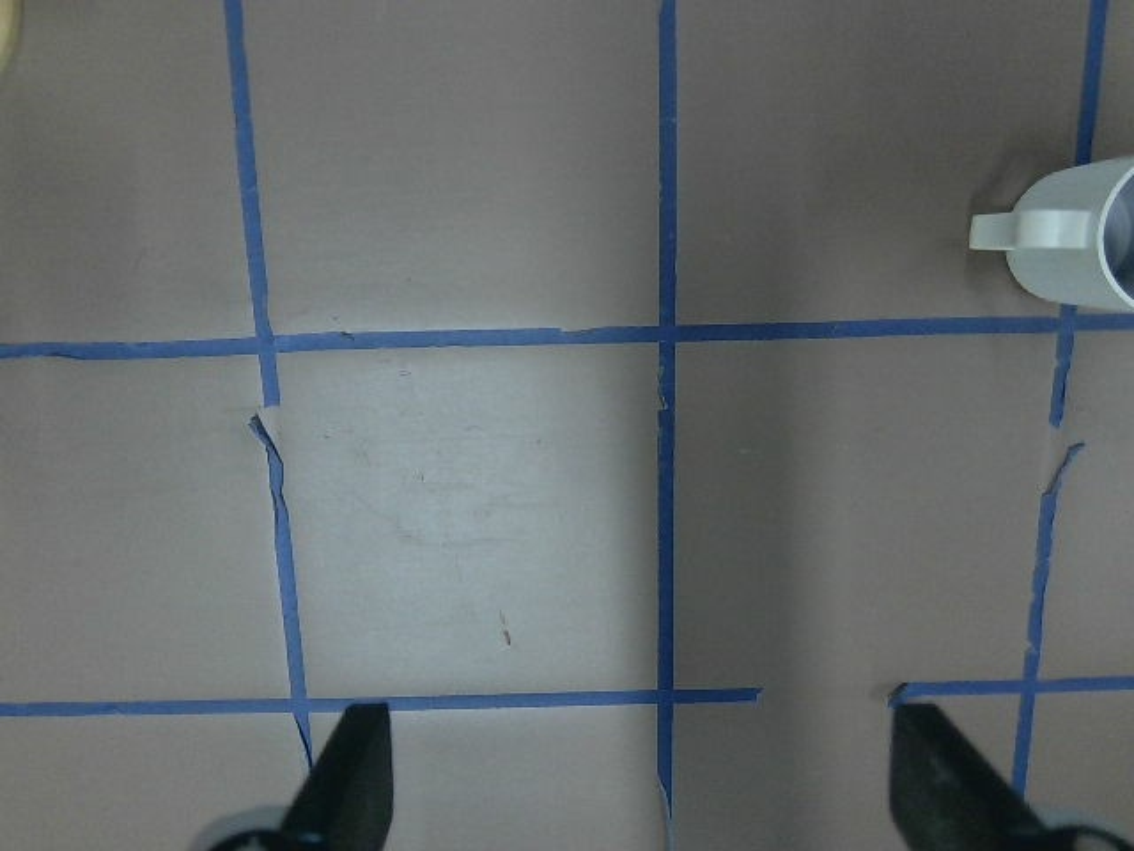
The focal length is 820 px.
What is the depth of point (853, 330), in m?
0.496
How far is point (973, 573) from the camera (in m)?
0.528
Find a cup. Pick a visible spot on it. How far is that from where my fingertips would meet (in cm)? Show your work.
Where the fingertips would meet: at (635, 723), depth ≈ 16.0 cm
Cup: at (1065, 238), depth ≈ 40.0 cm
Forward = object depth - fingertip depth = 40.0 - 16.0 = 24.0 cm
Right of the fingertips ≈ 22.8 cm
Down from the fingertips ≈ -15.0 cm
Total distance = √(forward² + right² + down²) = √(24.0² + 22.8² + (-15.0)²) = 36.3 cm
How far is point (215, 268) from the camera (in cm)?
48.6
